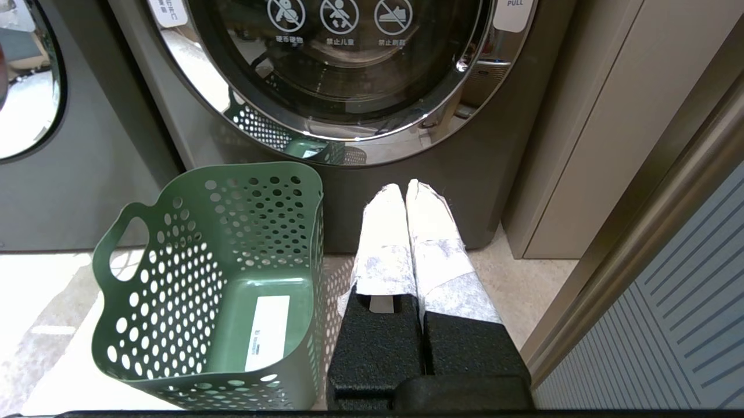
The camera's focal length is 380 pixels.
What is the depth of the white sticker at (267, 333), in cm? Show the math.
True size: about 7.1 cm
Edge pixels: (251, 331), (285, 336)
Size in the image = sqrt((285 - 251)^2 + (336 - 331)^2) = 34 px
Depth = focal length * true size / size in the image = 380 * 7.1 / 34 = 79.4 cm
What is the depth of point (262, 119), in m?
0.621
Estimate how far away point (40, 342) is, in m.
0.756
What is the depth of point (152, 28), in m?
0.534
